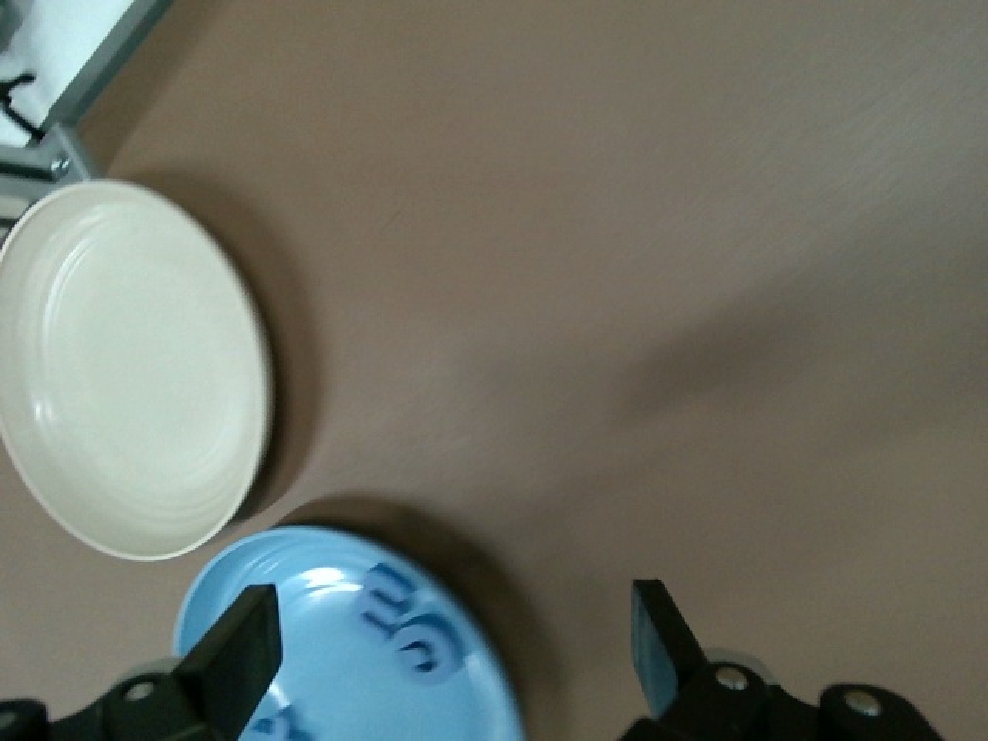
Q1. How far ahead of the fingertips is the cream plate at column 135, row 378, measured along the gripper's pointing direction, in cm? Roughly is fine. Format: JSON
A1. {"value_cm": 17}

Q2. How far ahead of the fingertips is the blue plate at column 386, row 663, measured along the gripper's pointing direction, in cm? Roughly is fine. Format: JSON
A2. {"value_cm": 12}

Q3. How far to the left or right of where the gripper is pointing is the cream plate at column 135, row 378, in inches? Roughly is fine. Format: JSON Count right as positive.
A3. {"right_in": -7}

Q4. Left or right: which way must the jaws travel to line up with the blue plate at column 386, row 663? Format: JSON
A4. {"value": "left"}

